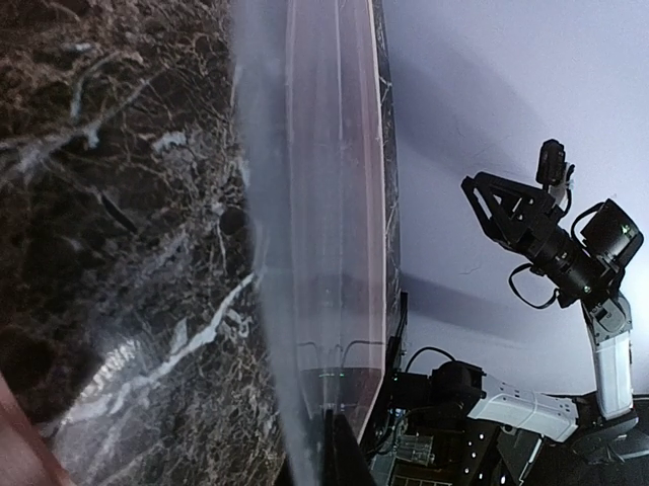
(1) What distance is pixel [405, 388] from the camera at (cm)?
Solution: The depth is 50.0 centimeters.
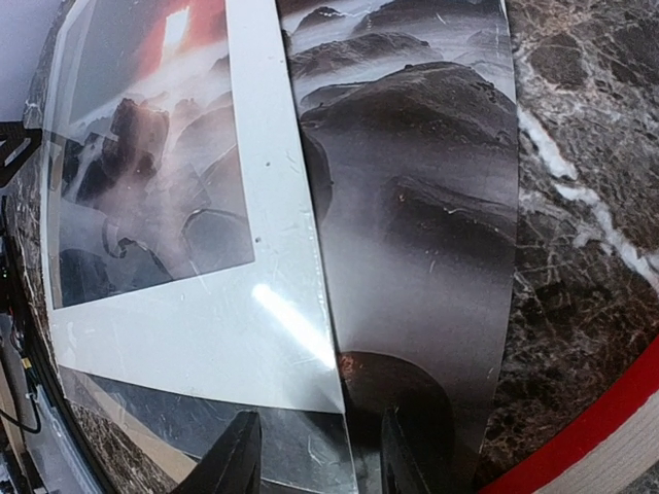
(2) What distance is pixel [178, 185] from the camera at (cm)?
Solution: The depth is 14.5 centimeters.
